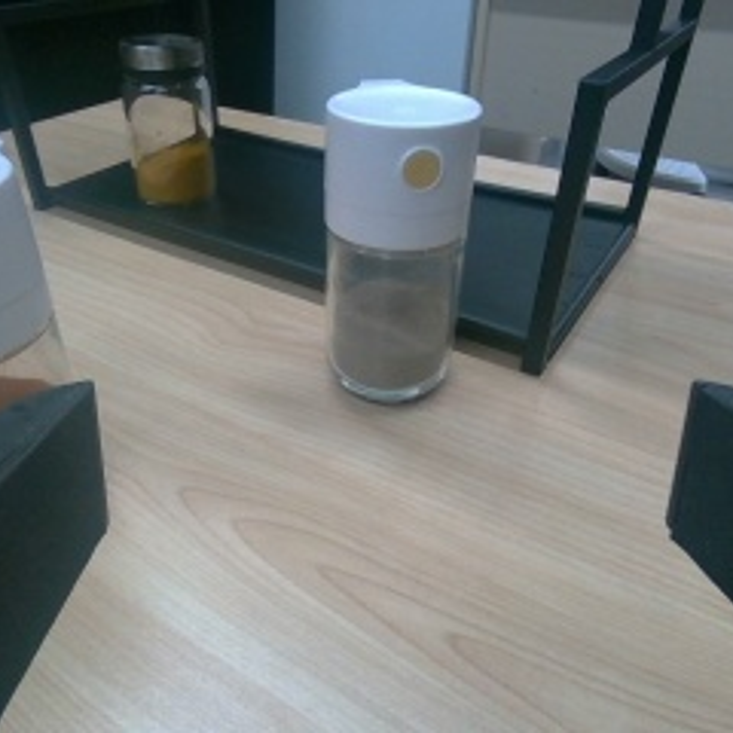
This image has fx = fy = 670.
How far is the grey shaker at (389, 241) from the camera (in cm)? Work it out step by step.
Actual size: about 5.7 cm
Edge pixels: (329, 237), (463, 246)
Size in pixels = sqrt((463 - 329)^2 + (246 - 237)^2) = 134 px
Depth = focal length * actual size / size in pixels = 670 * 5.7 / 134 = 28.5 cm
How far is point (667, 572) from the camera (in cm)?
24.5
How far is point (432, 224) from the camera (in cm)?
26.6
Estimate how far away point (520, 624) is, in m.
0.225
